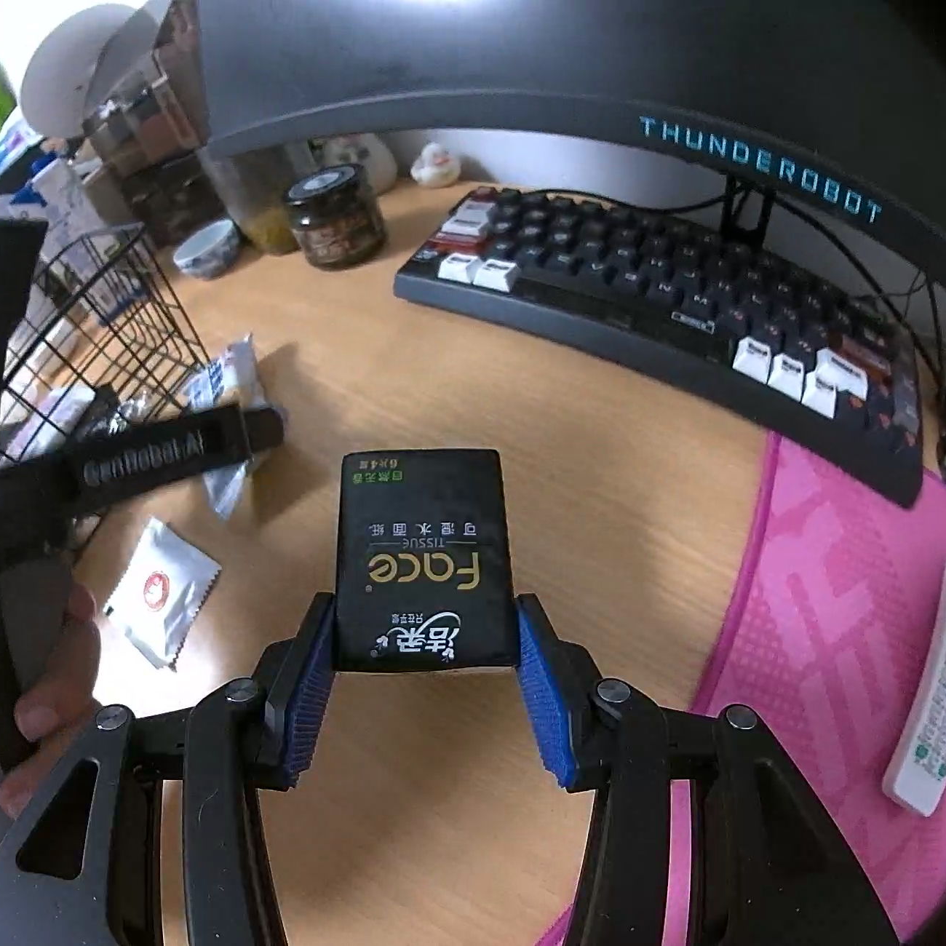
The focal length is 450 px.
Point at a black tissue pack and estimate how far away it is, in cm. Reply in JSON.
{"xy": [424, 563], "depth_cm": 11.3}
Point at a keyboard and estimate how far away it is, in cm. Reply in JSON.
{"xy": [728, 323], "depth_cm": 16.3}
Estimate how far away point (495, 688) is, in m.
0.147
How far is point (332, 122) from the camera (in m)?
0.144
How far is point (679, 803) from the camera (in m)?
0.107
